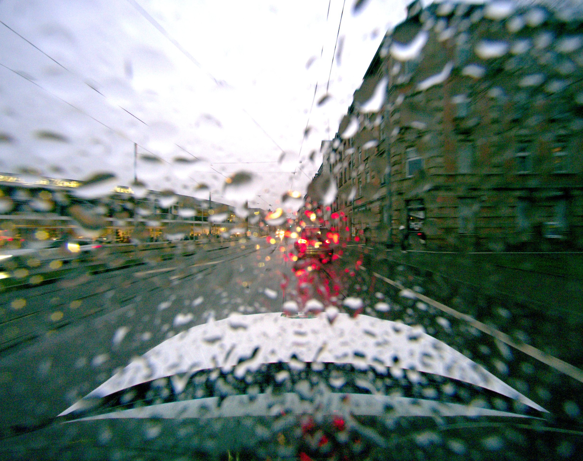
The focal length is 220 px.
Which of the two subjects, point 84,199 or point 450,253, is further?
point 84,199

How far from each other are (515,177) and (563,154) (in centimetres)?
402

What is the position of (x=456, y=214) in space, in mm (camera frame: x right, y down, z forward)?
(10346, -935, 14050)

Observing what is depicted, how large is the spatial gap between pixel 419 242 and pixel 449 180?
14.3 ft

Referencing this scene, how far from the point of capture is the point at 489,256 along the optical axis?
36.6 ft

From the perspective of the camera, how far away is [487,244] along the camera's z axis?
46.3 ft

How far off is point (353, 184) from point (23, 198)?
1312 inches

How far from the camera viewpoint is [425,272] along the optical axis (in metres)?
7.97

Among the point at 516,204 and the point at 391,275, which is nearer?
the point at 391,275

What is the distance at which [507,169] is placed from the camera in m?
14.4

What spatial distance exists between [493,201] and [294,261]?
45.7 feet

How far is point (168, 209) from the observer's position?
3549 centimetres

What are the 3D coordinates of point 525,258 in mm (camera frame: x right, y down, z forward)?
(10466, 1311, 9921)

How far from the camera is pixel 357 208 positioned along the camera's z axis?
82.3 ft

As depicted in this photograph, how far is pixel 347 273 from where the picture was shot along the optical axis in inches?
372

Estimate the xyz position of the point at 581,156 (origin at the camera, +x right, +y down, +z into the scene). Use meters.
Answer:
(19.10, -4.82, 14.58)

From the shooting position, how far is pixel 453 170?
14142 millimetres

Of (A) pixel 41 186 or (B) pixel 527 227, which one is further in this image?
(A) pixel 41 186

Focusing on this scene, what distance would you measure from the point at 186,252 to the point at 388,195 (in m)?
15.0

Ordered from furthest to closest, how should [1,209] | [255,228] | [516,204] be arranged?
[255,228] → [1,209] → [516,204]

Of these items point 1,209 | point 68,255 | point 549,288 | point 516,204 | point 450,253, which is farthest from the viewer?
point 1,209

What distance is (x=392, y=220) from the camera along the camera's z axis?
15.2 m

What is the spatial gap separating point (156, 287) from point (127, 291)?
2.16 feet
